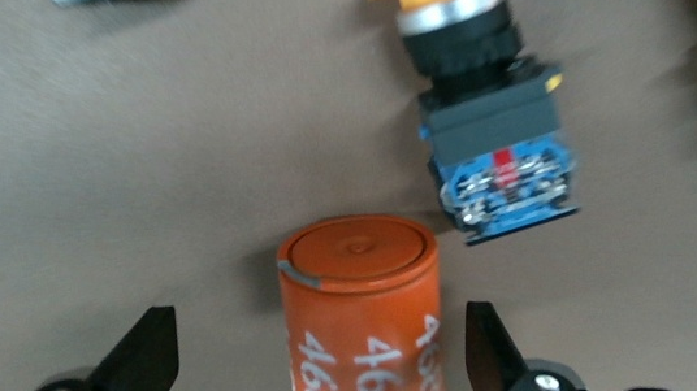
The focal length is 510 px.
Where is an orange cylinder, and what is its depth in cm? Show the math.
Position in the image: (358, 276)
Edge pixels: (287, 327), (438, 322)
Size in the image = √((438 - 287)² + (327 - 322)²) = 151 px
True size ≈ 4.0 cm
Distance = focal length × true size / size in the image = 510 × 4.0 / 151 = 13.5 cm
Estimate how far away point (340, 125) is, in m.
0.159
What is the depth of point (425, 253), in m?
0.134
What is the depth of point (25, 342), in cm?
17.5
